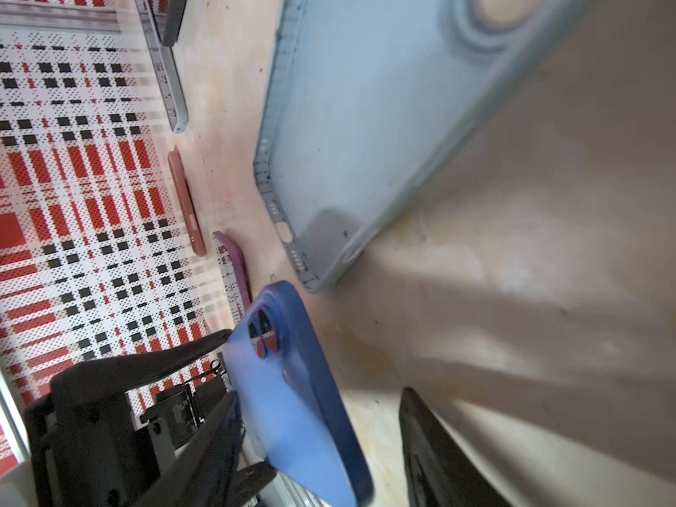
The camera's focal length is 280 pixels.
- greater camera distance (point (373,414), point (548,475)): Point (373,414).
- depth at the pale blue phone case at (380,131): 8 centimetres.
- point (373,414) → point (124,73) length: 91 centimetres.
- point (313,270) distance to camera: 14 centimetres.
